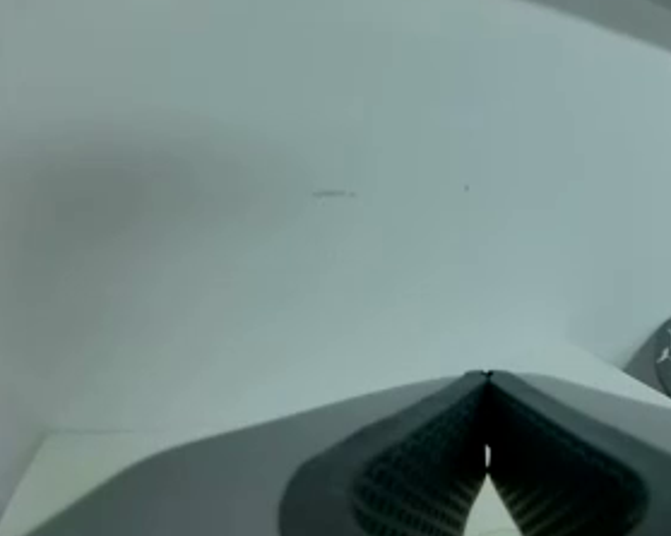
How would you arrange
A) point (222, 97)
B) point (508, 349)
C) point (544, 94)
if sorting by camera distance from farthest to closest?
point (508, 349) > point (544, 94) > point (222, 97)

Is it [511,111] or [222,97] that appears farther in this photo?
[511,111]

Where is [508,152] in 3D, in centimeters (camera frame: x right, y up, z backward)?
(23.1, 15.7, -44.0)

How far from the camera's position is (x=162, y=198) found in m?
0.404

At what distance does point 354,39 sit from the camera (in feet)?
1.232

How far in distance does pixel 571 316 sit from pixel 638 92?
0.440 meters

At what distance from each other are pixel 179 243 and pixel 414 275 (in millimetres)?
280

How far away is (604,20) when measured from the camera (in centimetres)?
38.9

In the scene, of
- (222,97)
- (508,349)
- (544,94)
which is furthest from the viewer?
(508,349)

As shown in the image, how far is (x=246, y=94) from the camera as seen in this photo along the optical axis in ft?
1.256

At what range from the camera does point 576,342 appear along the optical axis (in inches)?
22.27

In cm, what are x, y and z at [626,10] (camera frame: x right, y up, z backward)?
(47.5, 44.9, -38.5)

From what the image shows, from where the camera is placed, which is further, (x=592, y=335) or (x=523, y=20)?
(x=592, y=335)

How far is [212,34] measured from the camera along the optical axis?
359 millimetres

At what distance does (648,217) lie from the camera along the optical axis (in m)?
0.519

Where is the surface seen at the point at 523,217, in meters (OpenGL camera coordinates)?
(0.266, 0.068, -0.473)

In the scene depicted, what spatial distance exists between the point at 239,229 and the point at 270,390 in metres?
0.206

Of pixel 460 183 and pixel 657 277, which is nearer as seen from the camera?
pixel 460 183

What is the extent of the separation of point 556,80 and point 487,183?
20.3cm

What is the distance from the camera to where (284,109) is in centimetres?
39.2

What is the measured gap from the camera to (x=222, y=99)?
15.03 inches

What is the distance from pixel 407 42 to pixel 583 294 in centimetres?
50.8

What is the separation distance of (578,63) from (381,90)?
1.083 ft
